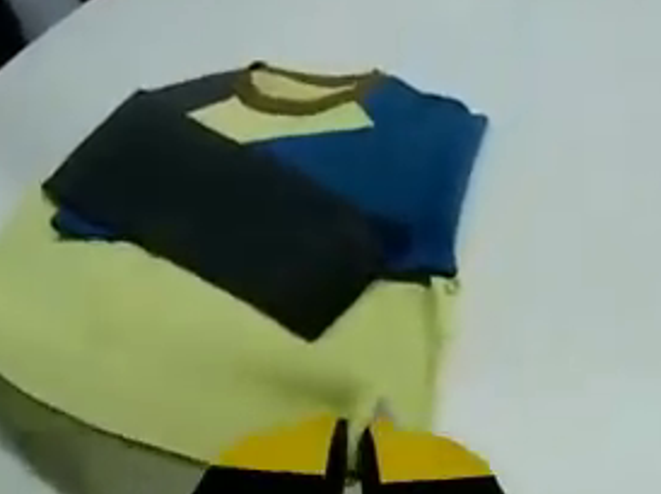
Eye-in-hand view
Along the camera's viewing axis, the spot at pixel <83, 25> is 66.5 cm out.
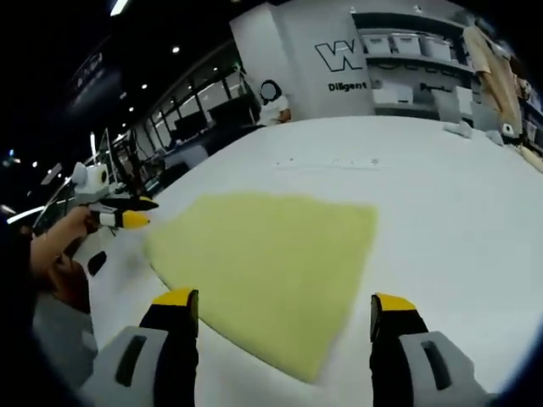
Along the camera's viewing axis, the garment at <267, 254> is 20.8 cm out.
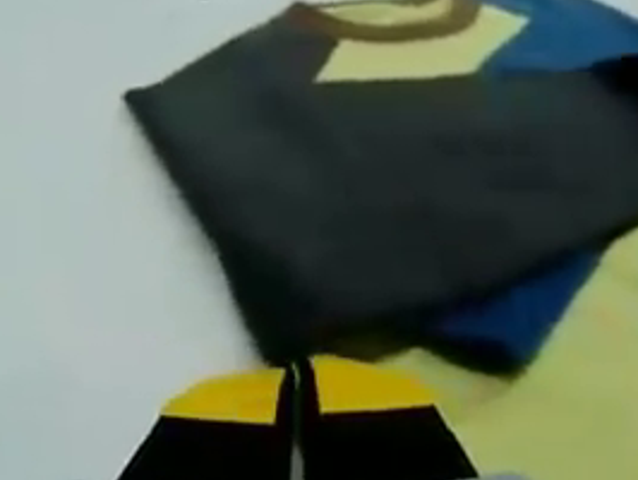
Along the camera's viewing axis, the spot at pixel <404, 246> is 15.5 cm out.
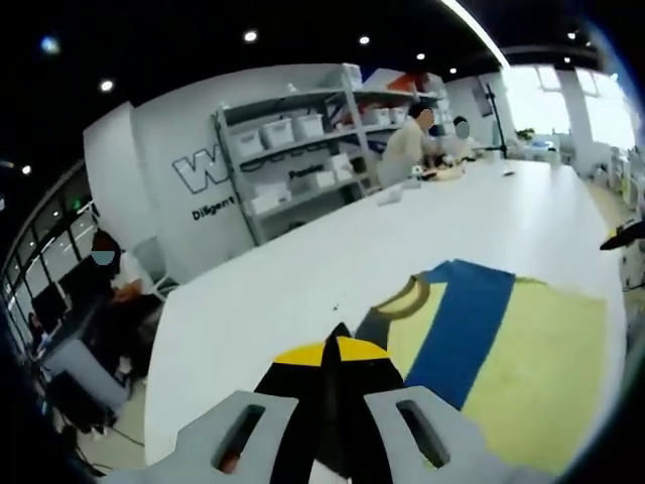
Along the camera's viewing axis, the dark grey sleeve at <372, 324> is 33.6 cm out.
